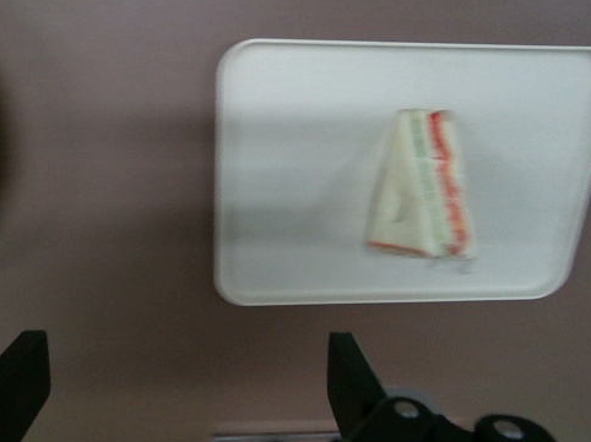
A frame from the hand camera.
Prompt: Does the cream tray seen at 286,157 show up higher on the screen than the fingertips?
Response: yes

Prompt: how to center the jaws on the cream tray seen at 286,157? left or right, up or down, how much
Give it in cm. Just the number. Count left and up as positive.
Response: (-7.0, +3.1)

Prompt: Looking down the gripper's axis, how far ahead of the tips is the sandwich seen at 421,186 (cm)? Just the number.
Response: 28.2

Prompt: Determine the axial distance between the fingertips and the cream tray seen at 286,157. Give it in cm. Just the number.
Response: 30.2

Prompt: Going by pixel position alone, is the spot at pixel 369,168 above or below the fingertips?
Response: above

